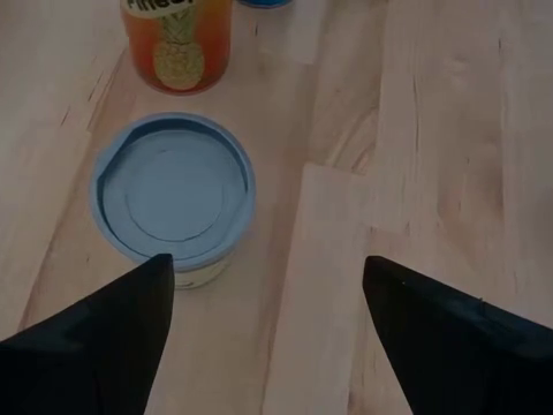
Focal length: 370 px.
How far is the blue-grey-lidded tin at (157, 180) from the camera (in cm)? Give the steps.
Actual size ≈ 6.4 cm
Endpoints: (106, 148), (242, 234)
Size in pixels = √((242 - 106)² + (234 - 148)²) = 161 px
Depth = focal length · actual size / size in pixels = 370 · 6.4 / 161 = 14.7 cm
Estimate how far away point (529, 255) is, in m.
0.24
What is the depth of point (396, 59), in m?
0.28
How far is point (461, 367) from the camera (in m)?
0.07
